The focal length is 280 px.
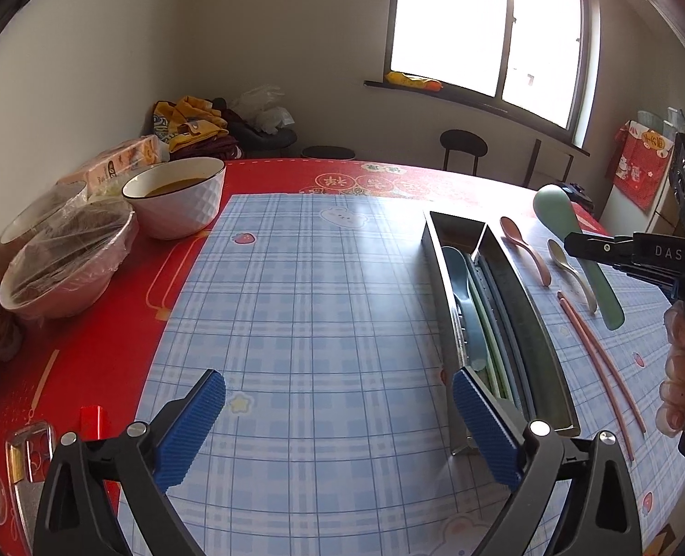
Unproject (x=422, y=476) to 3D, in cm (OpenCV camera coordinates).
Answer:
(5.1, 12.4, 14.0)

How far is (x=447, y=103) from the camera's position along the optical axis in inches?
43.79

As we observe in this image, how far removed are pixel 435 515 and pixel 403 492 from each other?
28 mm

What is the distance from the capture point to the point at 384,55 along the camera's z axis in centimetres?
96.4

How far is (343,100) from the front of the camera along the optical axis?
3.574ft

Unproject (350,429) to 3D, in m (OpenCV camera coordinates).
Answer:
(0.005, 0.099, 0.166)

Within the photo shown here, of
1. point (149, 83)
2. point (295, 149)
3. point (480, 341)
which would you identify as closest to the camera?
point (480, 341)

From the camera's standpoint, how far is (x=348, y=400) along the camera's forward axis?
183 mm

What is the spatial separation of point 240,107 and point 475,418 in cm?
115.4

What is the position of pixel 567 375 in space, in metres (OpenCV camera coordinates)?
(0.224, 0.093, 0.201)

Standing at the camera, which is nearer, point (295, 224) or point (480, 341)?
point (480, 341)

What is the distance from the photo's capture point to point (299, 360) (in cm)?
20.5

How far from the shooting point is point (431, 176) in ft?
1.901

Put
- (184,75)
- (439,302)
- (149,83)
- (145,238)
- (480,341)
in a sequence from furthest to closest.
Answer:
(184,75) > (149,83) > (145,238) > (439,302) > (480,341)

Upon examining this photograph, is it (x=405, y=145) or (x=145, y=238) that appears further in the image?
(x=405, y=145)

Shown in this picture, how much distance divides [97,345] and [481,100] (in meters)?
1.743

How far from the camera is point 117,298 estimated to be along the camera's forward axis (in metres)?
0.229

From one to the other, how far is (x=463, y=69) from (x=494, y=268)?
4.751 feet

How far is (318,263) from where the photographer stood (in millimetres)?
298

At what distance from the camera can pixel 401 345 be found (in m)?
0.223

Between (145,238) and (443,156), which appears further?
(443,156)

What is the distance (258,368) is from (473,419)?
0.517ft

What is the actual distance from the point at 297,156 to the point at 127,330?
118.1 cm
